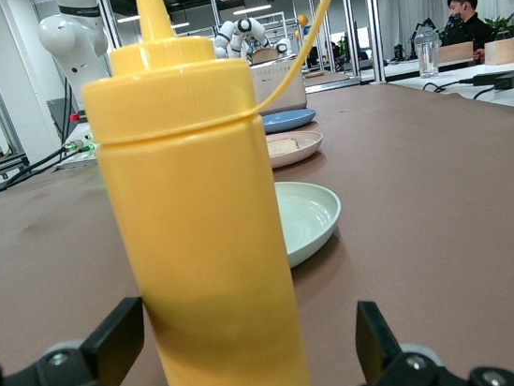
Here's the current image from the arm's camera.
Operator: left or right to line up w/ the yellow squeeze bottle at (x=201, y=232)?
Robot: The yellow squeeze bottle at (x=201, y=232)? left.
